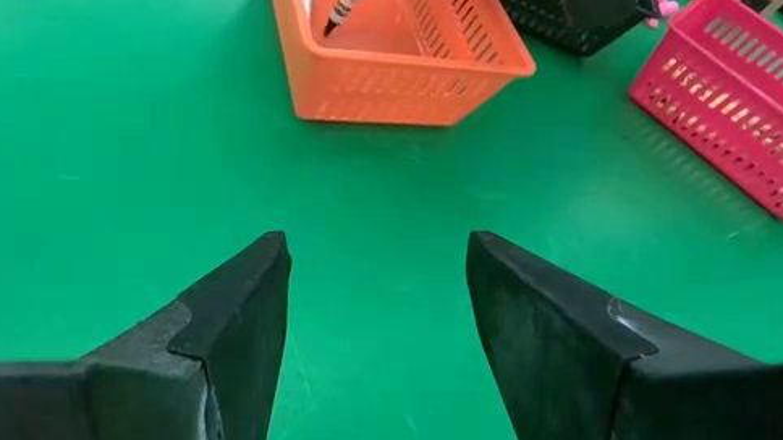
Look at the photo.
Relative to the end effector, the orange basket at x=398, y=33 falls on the right.
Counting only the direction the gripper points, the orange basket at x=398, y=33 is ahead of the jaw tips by 23 centimeters.
